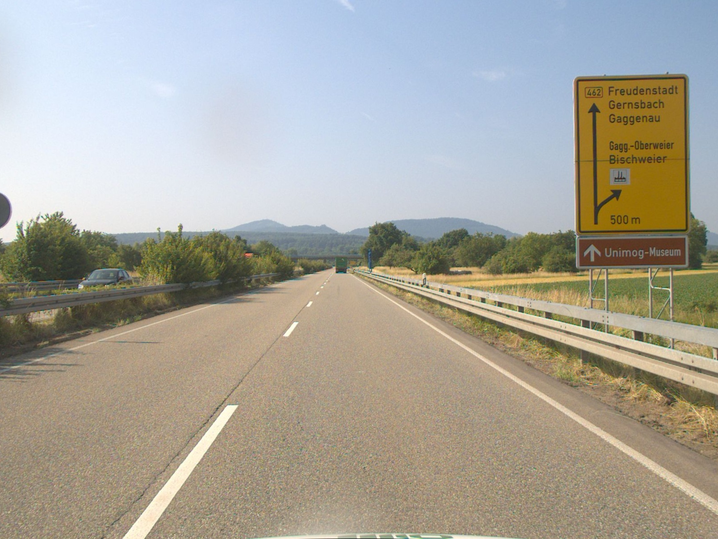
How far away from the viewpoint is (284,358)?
40.1 feet

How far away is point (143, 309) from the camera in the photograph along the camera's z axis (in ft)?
81.5

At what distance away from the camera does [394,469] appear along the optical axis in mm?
5648

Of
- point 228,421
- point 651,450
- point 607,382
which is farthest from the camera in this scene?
point 607,382

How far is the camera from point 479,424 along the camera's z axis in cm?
726

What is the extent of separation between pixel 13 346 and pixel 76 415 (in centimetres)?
803

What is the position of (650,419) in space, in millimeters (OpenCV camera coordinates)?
(3243, 1592, 8080)

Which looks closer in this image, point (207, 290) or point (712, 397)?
point (712, 397)

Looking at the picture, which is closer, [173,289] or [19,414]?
[19,414]

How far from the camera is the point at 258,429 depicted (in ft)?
22.9

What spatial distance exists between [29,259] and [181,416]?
45018mm

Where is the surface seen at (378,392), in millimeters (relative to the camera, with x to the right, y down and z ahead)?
(245, 1464, 9081)

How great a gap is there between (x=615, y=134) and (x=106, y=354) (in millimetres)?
11055

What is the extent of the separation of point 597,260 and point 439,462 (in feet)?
35.3

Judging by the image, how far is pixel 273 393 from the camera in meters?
8.84

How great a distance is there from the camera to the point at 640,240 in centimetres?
1538

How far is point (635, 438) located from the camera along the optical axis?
22.2ft

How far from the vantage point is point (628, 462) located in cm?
591

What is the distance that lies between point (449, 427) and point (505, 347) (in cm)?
850

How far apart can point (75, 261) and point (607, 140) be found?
150ft

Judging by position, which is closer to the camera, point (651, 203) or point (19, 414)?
point (19, 414)

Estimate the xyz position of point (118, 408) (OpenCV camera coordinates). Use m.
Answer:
(-2.61, 1.44, 7.85)

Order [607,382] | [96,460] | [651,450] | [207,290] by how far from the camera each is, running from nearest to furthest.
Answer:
[96,460] → [651,450] → [607,382] → [207,290]
